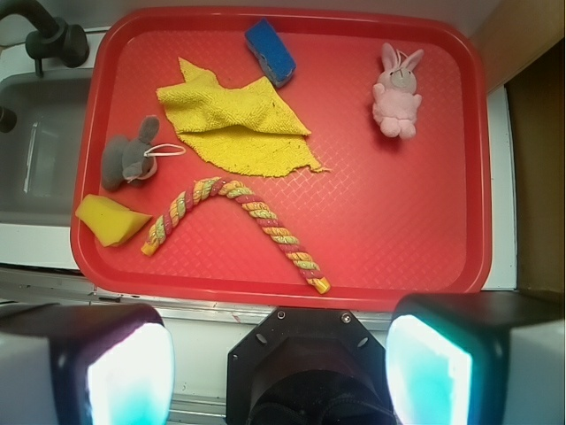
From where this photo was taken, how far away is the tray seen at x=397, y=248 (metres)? 0.293
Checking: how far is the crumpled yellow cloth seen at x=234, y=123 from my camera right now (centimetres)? 28.8
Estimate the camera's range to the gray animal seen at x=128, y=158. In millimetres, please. 273
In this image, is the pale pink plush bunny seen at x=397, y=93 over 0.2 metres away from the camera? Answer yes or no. yes
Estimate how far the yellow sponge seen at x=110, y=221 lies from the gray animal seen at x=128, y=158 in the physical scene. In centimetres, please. 6.4
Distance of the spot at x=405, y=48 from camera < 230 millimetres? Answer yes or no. no
